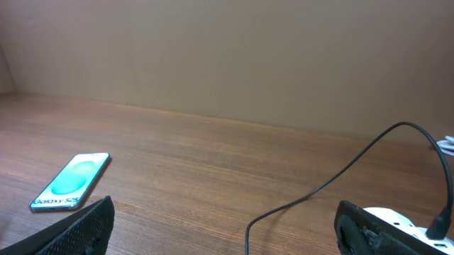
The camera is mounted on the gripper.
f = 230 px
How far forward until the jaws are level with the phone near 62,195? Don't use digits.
Twenty centimetres.
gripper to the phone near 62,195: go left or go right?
Left.
